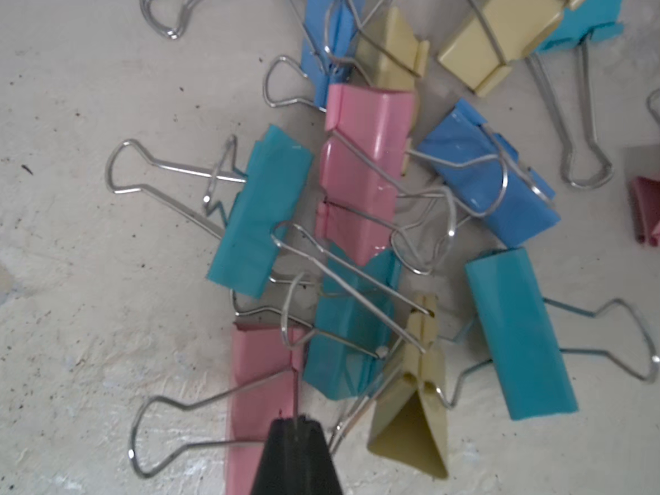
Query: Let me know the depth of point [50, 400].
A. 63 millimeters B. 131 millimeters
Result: B
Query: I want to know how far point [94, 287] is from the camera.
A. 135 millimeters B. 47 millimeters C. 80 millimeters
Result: A
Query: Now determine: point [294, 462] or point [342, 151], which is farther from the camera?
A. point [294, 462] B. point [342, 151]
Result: B
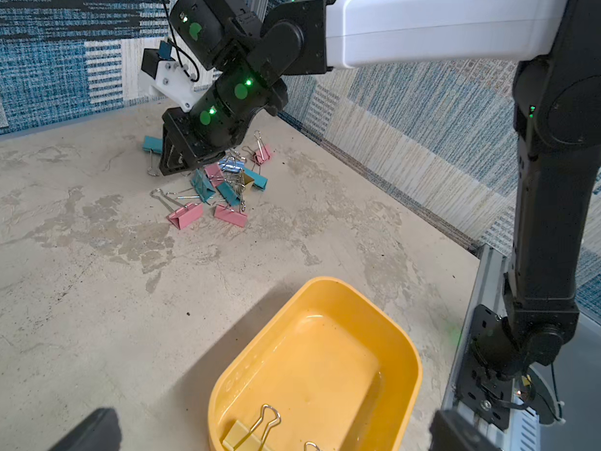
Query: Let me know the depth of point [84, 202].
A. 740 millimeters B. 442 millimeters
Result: B
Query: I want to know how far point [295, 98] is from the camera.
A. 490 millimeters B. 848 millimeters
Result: B
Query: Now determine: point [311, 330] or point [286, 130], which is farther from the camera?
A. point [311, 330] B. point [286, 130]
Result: B
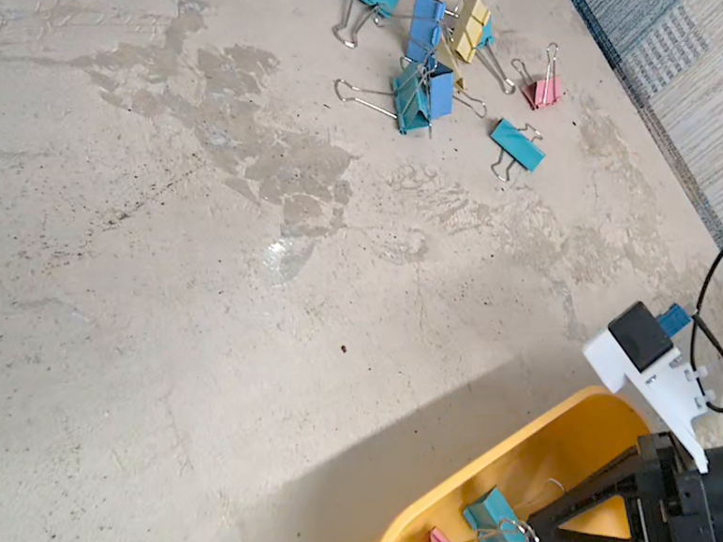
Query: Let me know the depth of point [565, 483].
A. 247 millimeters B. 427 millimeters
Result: B
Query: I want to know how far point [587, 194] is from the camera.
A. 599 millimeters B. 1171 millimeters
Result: A
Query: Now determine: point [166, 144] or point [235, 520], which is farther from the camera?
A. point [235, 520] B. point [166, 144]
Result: B
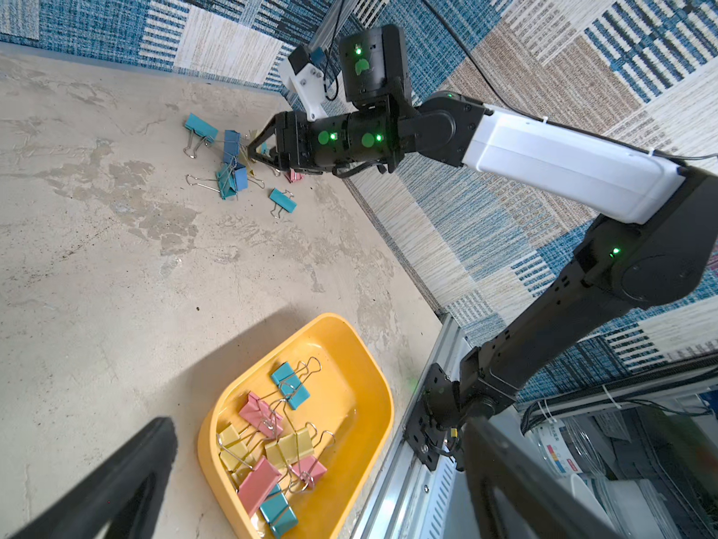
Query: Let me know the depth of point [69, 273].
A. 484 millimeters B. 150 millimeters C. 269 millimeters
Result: C
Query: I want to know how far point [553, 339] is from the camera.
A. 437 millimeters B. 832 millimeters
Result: A
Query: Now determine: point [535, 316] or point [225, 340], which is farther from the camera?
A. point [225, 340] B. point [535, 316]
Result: B
